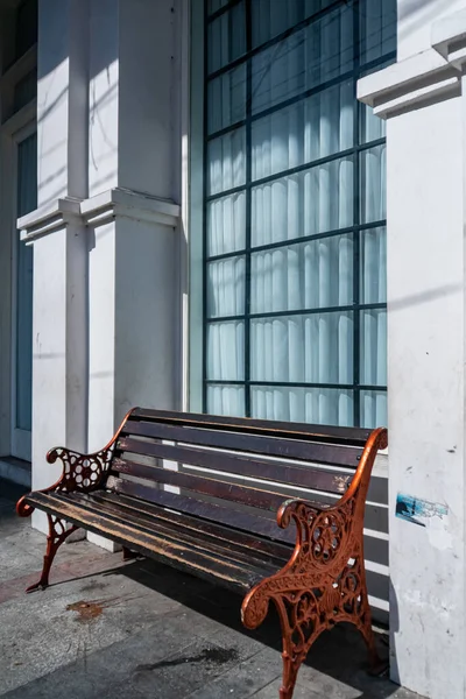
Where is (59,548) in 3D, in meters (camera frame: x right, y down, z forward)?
(-1.25, 1.44, 4.33)

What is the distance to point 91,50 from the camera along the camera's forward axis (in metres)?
4.71

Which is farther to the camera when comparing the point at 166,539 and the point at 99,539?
the point at 99,539

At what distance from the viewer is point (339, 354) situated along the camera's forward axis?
3.62 meters

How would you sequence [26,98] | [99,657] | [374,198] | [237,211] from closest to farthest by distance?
[99,657] < [374,198] < [237,211] < [26,98]

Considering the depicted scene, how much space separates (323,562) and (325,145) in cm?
251

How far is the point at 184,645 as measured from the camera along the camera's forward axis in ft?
9.43

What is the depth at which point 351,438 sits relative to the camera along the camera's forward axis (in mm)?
2791

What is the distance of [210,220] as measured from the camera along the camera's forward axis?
15.0 feet

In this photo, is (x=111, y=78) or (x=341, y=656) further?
(x=111, y=78)

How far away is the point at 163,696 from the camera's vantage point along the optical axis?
8.11 ft

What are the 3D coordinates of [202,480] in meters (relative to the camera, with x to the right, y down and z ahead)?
(-0.17, 0.73, 3.31)

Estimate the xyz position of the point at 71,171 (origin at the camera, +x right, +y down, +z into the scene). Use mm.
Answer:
(-1267, -1395, 4691)

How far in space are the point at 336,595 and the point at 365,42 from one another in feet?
10.0

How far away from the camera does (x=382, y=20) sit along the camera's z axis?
11.3ft

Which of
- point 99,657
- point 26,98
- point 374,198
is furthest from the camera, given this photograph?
point 26,98

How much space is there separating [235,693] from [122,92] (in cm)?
392

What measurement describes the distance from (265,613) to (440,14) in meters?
2.48

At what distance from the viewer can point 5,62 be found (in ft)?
22.6

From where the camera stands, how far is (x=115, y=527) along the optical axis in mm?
3133

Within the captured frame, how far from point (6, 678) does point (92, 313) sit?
2.62 m

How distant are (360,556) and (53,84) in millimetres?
4313

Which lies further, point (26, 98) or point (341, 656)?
point (26, 98)
